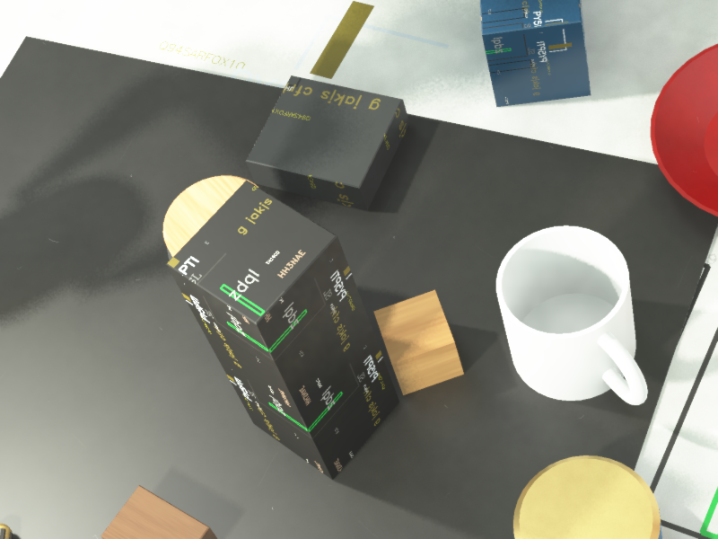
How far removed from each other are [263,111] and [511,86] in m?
0.19

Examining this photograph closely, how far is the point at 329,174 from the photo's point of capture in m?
1.11

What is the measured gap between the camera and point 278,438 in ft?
3.39

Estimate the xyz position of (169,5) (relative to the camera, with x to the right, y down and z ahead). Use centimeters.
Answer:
(-15.0, -20.8, 127.3)

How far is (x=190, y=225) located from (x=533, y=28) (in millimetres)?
274

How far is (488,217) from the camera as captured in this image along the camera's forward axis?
43.40 inches

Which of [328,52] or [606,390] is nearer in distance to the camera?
[606,390]

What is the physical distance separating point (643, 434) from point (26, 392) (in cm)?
41.7

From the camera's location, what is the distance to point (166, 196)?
1.17 meters

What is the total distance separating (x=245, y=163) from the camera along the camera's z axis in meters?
1.17

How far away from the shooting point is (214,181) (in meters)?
1.01

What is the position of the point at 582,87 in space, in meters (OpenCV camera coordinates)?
(0.158, -0.128, 1.135)

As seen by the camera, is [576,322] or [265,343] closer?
[265,343]

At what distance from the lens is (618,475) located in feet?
3.10

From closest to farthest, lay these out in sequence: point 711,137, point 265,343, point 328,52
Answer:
1. point 265,343
2. point 711,137
3. point 328,52

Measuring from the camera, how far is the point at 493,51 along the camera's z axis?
110.3cm

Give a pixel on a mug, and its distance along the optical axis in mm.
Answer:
(570, 300), 1050 mm

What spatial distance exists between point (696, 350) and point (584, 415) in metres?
0.08
